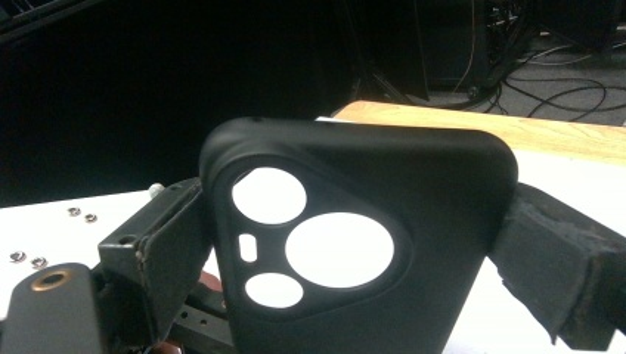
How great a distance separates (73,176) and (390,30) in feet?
4.18

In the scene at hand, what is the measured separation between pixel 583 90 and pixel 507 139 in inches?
52.59

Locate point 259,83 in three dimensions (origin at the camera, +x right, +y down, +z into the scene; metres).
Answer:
(-0.199, -0.349, 1.204)

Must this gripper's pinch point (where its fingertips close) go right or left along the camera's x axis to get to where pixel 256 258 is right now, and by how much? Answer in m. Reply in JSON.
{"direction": "left", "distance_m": 0.024}

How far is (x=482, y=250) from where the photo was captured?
85 millimetres

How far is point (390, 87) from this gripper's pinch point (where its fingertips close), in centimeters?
151.4

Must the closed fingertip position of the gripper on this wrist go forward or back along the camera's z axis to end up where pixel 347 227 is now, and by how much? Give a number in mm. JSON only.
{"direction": "back", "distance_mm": 32}

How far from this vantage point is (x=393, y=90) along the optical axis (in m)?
1.52

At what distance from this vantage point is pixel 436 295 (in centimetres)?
9.1

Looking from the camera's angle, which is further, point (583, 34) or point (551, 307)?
point (583, 34)

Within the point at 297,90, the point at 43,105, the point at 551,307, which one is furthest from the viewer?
the point at 297,90

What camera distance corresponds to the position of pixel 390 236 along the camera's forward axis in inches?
3.21

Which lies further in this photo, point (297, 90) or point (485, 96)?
point (485, 96)

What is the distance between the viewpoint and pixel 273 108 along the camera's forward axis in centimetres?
128.2

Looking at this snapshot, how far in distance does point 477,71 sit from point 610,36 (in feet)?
1.53

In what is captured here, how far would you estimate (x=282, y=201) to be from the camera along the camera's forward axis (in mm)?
77

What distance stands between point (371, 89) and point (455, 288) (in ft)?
5.10

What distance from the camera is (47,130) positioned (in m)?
0.76

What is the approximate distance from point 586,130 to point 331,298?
451 millimetres

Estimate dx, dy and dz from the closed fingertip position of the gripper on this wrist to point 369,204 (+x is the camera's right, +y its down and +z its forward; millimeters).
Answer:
(5, 0, -35)

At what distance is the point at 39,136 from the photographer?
74.5cm

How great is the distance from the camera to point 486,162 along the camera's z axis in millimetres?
74

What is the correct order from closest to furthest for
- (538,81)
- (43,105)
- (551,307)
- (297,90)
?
(551,307), (43,105), (297,90), (538,81)

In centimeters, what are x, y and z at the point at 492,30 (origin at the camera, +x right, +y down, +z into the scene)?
(81.7, -66.3, 144.4)

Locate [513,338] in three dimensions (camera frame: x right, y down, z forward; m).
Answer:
(0.147, 0.119, 0.233)

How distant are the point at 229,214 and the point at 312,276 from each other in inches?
1.11

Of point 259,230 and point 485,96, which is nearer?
point 259,230
